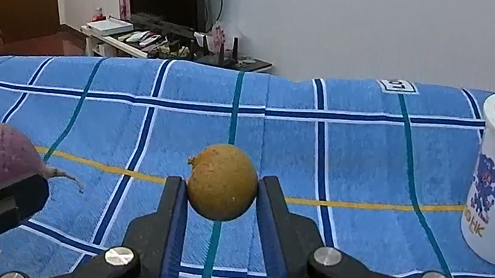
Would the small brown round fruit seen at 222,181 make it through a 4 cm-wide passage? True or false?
true

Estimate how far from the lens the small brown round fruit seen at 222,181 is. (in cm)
approximately 11.3 cm

